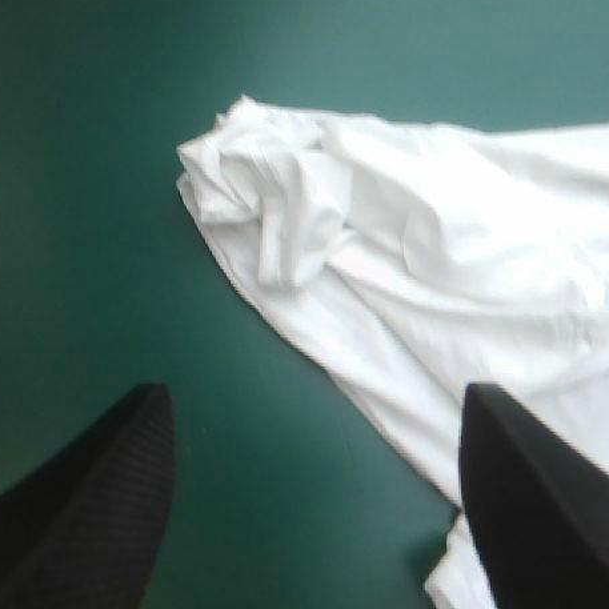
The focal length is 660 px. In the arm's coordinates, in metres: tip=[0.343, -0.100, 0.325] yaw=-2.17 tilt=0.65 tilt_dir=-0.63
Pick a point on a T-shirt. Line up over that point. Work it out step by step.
T-shirt: pixel (535, 249)
Where the gripper would land: (310, 443)
Error right in the picture ≈ 0.133 m
Error up in the picture ≈ 0.107 m
Picture right, in the arm's axes = (cos(yaw), sin(yaw)) = (cos(-2.17), sin(-2.17)) = (-0.564, -0.826)
Picture up, in the arm's axes = (-sin(yaw), cos(yaw)) = (0.826, -0.564)
Move = error right · picture right + error up · picture up = 0.133 · (-0.564, -0.826) + 0.107 · (0.826, -0.564) = (0.013, -0.170) m
New position = tip + move = (0.343, -0.100) + (0.013, -0.170) = (0.356, -0.270) m
Length of the move = √(0.013² + (-0.170)²) = 0.170 m
Already lined up (within 0.02 m)? 0.170 ≥ 0.02, so no
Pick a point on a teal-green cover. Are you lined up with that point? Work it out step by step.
Teal-green cover: pixel (29, 169)
Where the gripper would land: (310, 443)
Error right in the picture ≈ -0.161 m
Error up in the picture ≈ 0.160 m
Picture right, in the arm's axes = (cos(yaw), sin(yaw)) = (cos(-2.17), sin(-2.17)) = (-0.564, -0.826)
Picture up, in the arm's axes = (-sin(yaw), cos(yaw)) = (0.826, -0.564)
Move = error right · picture right + error up · picture up = -0.161 · (-0.564, -0.826) + 0.160 · (0.826, -0.564) = (0.223, 0.043) m
New position = tip + move = (0.343, -0.100) + (0.223, 0.043) = (0.566, -0.057) m
Length of the move = √(0.223² + 0.043²) = 0.227 m
Lined up (within 0.02 m)? 0.227 ≥ 0.02, so no
